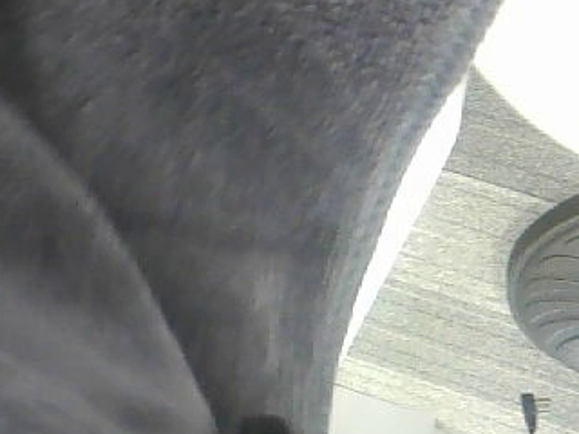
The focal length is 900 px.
### Hey, which is nearer the camera, the spot at x=480, y=427 or the spot at x=523, y=26?
the spot at x=523, y=26

### distance from camera to the spot at x=507, y=337?
roughly 146.2 centimetres

### i need the depth for the spot at x=561, y=131
roughly 13.8 centimetres

### closest to cam between the spot at x=473, y=143 and the spot at x=310, y=78?
the spot at x=310, y=78

